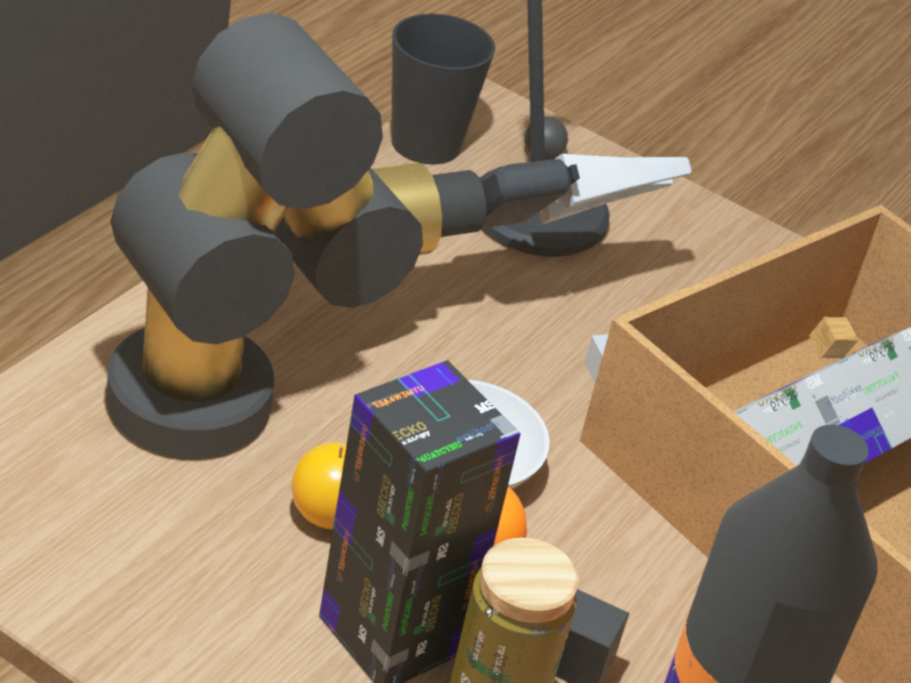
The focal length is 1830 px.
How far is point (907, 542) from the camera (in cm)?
134.9
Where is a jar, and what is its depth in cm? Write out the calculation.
Position in the image: (517, 614)
Opposite edges: (469, 605), (568, 628)
Apparent size = √((568 - 469)² + (628 - 605)²) = 102 px
Real size ≈ 6.2 cm
Depth = focal length × real size / apparent size = 1830 × 6.2 / 102 = 111.2 cm
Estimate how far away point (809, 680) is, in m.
1.003
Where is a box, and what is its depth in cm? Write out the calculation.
Position in the image: (415, 519)
Opposite edges: (335, 509), (495, 534)
Apparent size = √((495 - 335)² + (534 - 509)²) = 162 px
Real size ≈ 10.1 cm
Depth = focal length × real size / apparent size = 1830 × 10.1 / 162 = 114.1 cm
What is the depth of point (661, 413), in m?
1.298
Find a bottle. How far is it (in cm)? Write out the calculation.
Position in the image: (785, 575)
Opposite edges: (715, 540), (868, 595)
Apparent size = √((868 - 715)² + (595 - 540)²) = 163 px
Real size ≈ 8.5 cm
Depth = focal length × real size / apparent size = 1830 × 8.5 / 163 = 95.4 cm
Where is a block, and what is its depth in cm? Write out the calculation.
Position in the image: (834, 337)
Opposite edges: (823, 318), (844, 357)
Apparent size = √((844 - 823)² + (357 - 318)²) = 44 px
Real size ≈ 3.6 cm
Depth = focal length × real size / apparent size = 1830 × 3.6 / 44 = 149.7 cm
